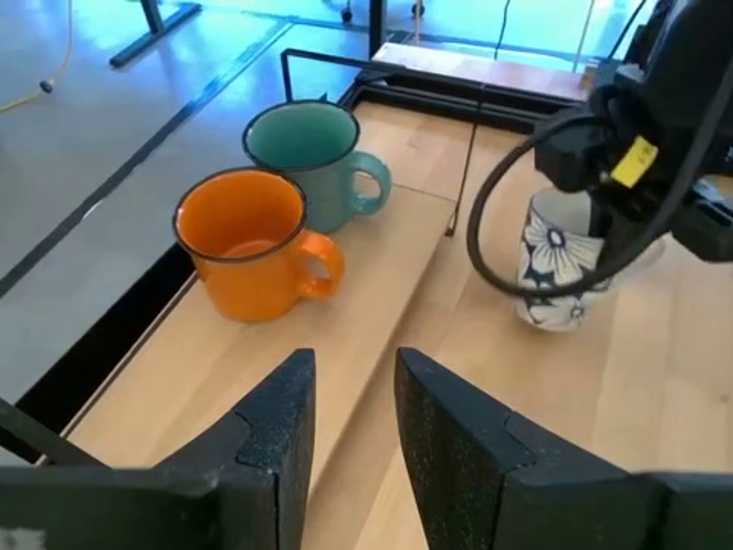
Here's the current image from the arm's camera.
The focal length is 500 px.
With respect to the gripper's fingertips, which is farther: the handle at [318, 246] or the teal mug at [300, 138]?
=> teal mug
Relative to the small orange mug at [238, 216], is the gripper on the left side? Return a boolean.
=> False
